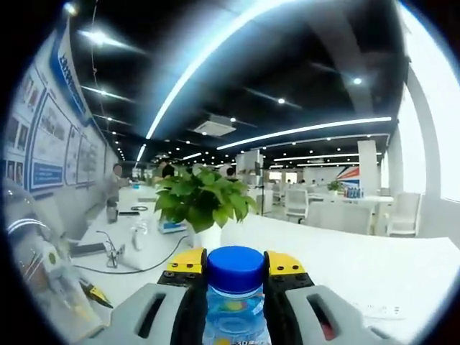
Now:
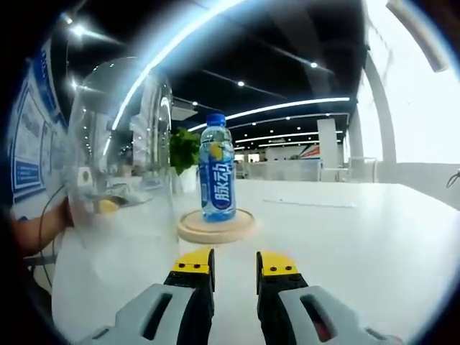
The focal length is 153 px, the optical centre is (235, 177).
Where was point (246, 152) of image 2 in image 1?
[284, 170]
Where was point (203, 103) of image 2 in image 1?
[241, 119]
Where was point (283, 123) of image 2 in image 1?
[323, 144]
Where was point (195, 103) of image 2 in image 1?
[233, 120]
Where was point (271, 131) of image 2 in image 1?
[310, 151]
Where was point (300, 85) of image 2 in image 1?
[342, 104]
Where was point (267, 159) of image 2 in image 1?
[305, 180]
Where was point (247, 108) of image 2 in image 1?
[288, 127]
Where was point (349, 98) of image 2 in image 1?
[391, 118]
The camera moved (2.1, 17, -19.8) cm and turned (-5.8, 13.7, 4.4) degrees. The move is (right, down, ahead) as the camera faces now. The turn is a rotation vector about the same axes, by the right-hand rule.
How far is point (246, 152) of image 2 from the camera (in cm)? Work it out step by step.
Same point in image 1: (284, 170)
Lens distortion: small
With the camera's turn undone = (284, 170) rotated by (5.8, -13.7, -4.4) degrees = (245, 153)
Parallax in x = 245 - 246 = -1 px, too small to triangulate
Depth by eye ≈ 505.4 cm
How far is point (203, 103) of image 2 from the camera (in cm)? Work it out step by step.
Same point in image 1: (241, 119)
Lens distortion: too large to triangulate
Depth by eye ≈ 372.0 cm
